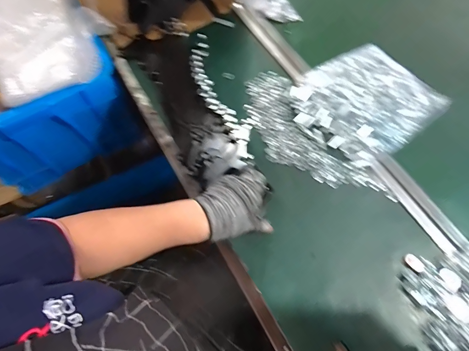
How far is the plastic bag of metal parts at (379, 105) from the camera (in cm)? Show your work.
Opposite edges: (312, 68), (410, 140)
Real span ≈ 21.7 cm
Apparent span = √((410 - 312)² + (140 - 68)²) = 122 px
Focal length ≈ 300 px
Depth = focal length · real span / apparent span = 300 · 21.7 / 122 = 53.4 cm
